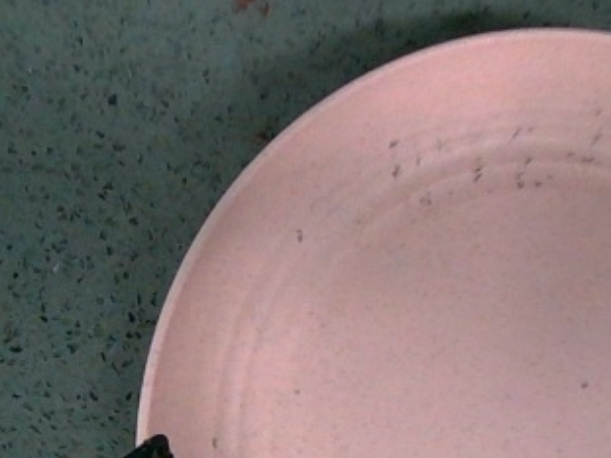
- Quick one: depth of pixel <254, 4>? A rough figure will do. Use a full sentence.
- Pixel <254, 4> sits 0.25 m from the camera.
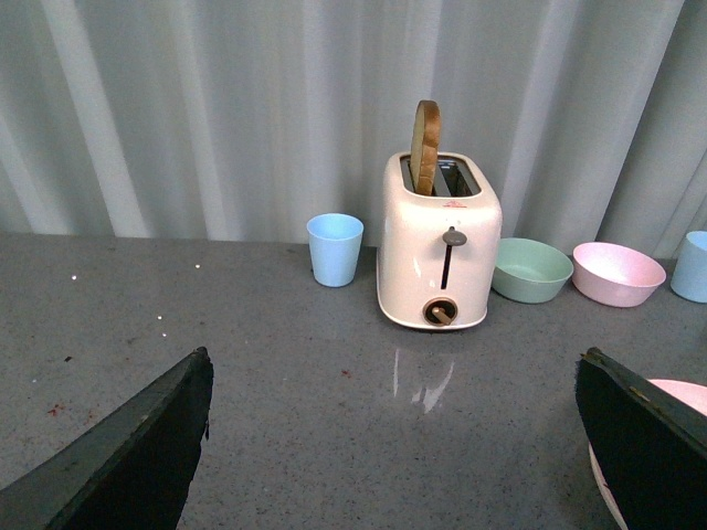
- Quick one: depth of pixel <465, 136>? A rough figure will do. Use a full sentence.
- Pixel <465, 136> sits 0.67 m from the camera.
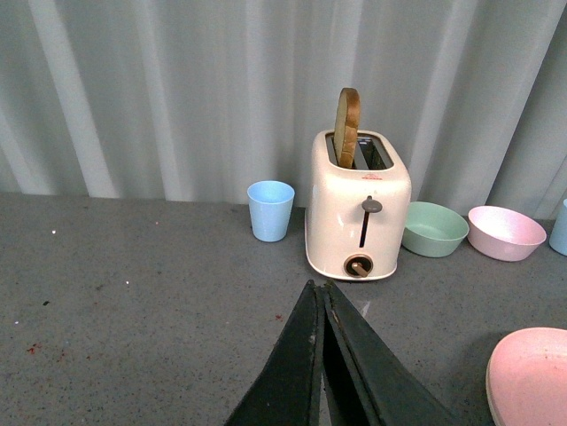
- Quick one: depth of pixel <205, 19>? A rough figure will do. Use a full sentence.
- Pixel <205, 19> sits 0.55 m from the camera.
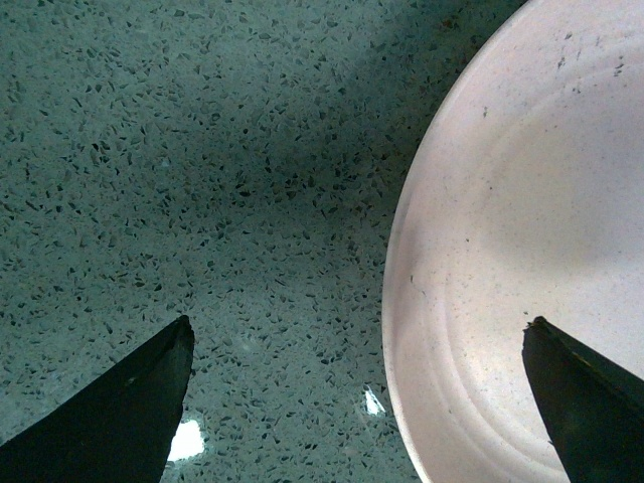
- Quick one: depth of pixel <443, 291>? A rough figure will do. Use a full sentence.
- Pixel <443, 291> sits 0.14 m from the camera.
